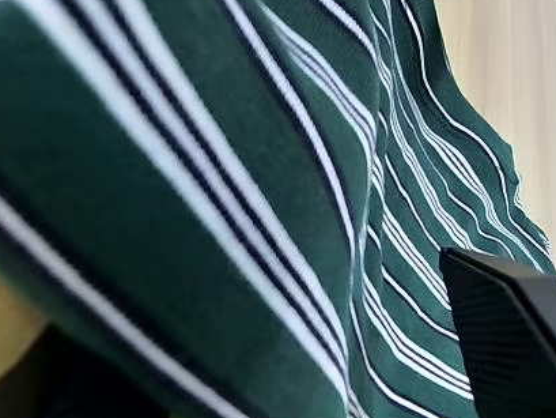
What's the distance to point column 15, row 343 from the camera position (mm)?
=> 81 mm
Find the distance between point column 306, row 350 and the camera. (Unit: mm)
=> 86 mm
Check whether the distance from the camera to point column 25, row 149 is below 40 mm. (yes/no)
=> no
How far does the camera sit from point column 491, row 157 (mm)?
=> 261 mm
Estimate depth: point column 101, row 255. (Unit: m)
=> 0.073 m
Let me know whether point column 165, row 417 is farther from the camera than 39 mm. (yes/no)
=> yes
